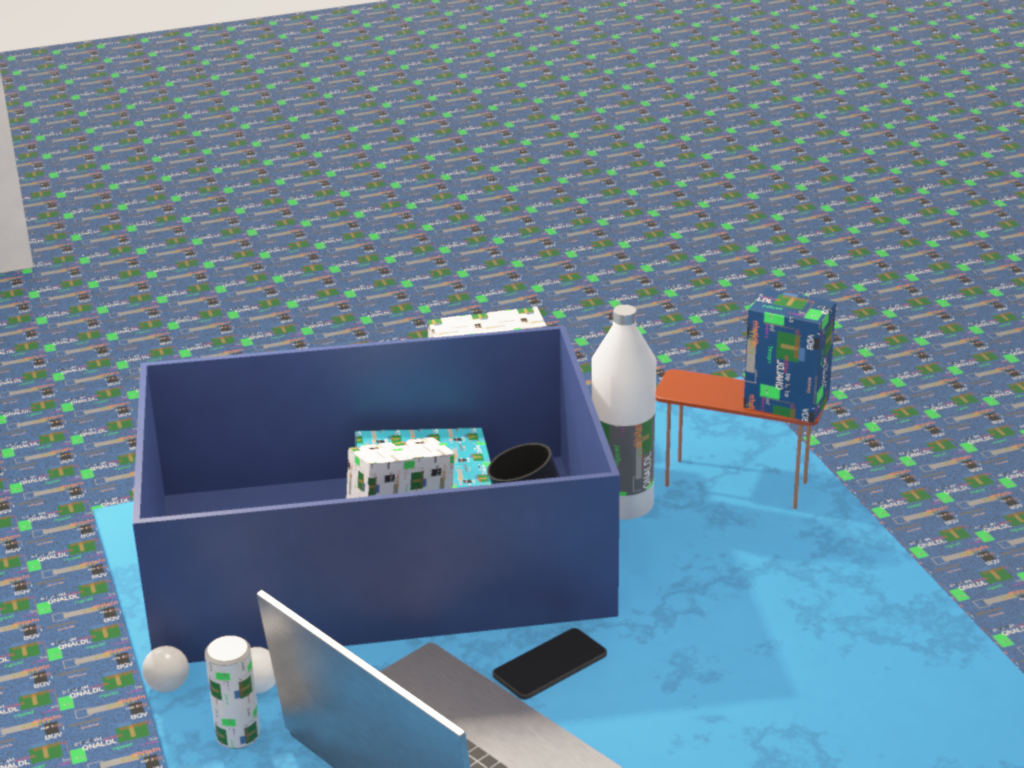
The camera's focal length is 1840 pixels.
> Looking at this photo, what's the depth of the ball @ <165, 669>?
226 cm
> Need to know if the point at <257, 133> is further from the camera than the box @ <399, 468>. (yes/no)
yes
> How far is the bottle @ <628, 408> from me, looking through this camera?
251 cm
